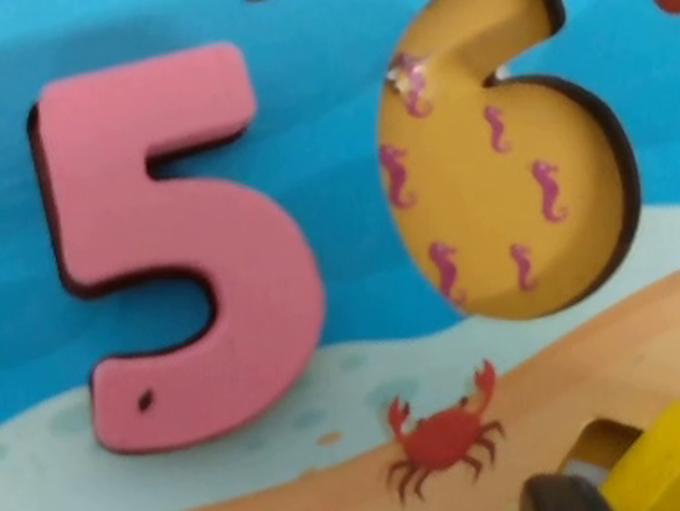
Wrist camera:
- From where this photo was taken, how far away is the red crab (cm)? Return JSON.
- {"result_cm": 11.7}
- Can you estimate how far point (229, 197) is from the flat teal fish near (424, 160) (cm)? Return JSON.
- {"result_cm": null}
